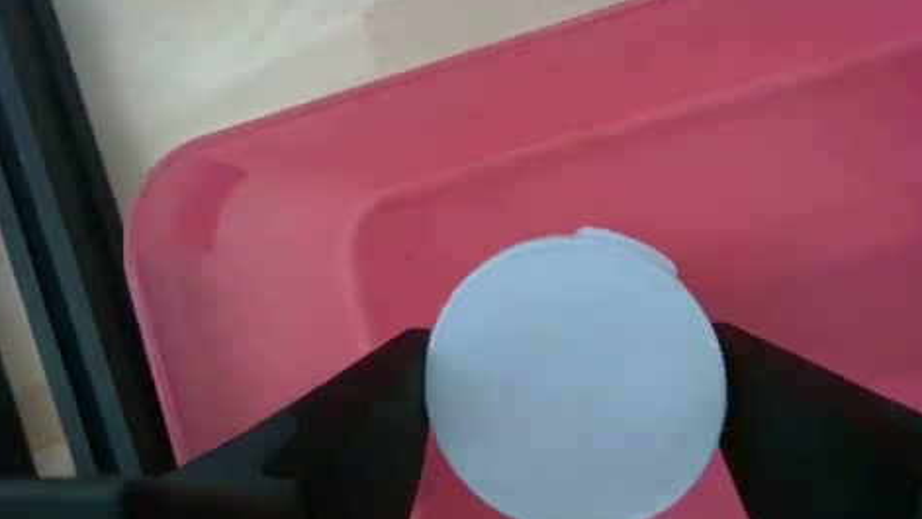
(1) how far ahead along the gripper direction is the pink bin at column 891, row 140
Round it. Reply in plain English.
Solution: Still 5 cm.
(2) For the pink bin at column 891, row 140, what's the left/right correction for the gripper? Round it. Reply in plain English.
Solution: Maybe 8 cm right.
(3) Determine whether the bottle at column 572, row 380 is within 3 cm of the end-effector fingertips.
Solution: yes
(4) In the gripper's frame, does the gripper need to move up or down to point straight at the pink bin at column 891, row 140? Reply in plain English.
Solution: It's up.
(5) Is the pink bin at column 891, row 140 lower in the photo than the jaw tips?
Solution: No.
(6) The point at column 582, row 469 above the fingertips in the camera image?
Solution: No.
